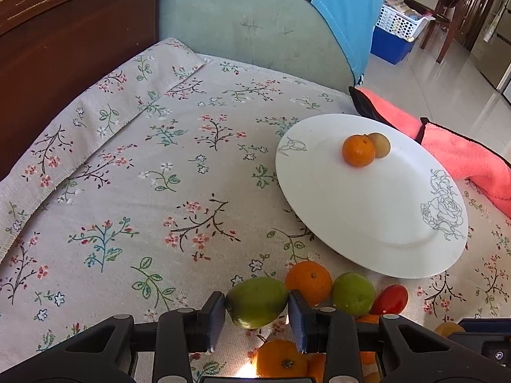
How much jaw opening does the green mango seen at (x=255, y=302) require?
Answer: around 3.2 centimetres
Which of the pink towel seen at (x=464, y=157) and the white plate is at the greater distance from the camera?
Answer: the pink towel
